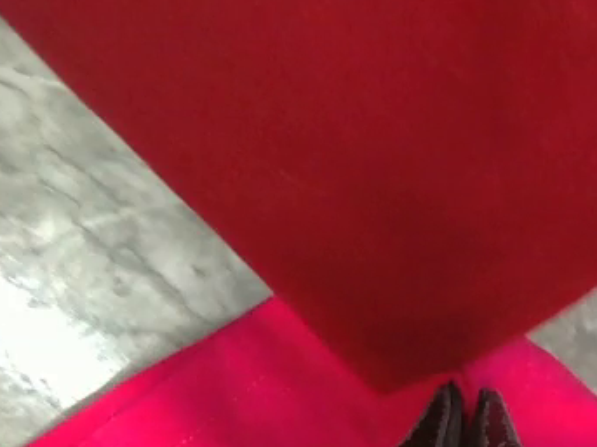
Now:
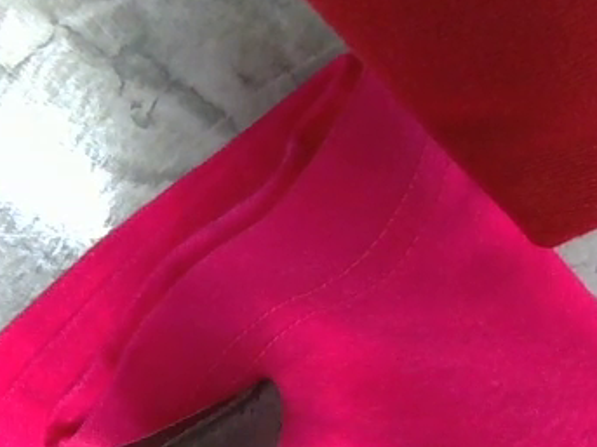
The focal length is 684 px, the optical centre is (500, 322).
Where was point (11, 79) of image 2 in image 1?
[35, 255]
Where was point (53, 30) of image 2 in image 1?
[73, 228]
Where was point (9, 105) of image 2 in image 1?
[30, 272]
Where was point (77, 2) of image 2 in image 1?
[94, 213]
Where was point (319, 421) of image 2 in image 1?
out of view
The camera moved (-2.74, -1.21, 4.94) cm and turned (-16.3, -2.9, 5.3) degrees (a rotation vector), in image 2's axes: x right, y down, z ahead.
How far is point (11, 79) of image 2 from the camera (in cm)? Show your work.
Match in image 1: (35, 255)
Lens distortion: too large to triangulate
Depth by eye ≈ 11.5 cm
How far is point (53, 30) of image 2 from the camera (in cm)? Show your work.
Match in image 1: (73, 228)
Lens distortion: too large to triangulate
Depth by eye ≈ 11.4 cm
